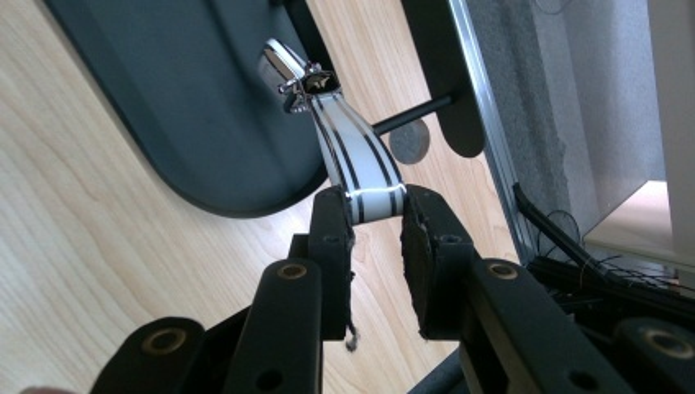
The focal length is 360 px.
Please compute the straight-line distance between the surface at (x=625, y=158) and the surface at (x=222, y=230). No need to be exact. about 196 centimeters
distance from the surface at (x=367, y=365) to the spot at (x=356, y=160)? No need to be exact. about 32 centimeters
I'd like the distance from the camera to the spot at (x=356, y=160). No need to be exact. about 11 centimeters
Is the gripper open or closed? The gripper is open, with a gap between its two jaws.
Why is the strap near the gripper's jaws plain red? It isn't plain red; it's white or pale with dark stripes.
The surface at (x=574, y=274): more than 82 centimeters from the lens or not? yep
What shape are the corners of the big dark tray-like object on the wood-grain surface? Its corners are rounded.
